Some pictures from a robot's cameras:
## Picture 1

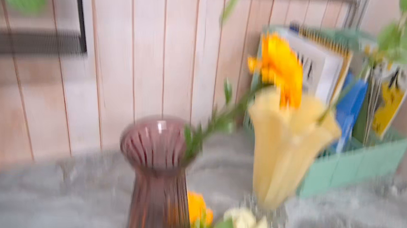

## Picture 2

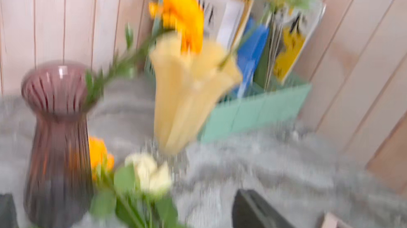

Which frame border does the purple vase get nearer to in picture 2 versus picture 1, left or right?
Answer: left
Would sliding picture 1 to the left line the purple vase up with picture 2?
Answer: yes
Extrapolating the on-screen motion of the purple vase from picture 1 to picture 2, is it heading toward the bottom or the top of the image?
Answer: the top
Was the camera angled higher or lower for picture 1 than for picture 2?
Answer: higher
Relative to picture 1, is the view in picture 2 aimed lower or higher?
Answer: lower
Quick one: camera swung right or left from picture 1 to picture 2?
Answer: right
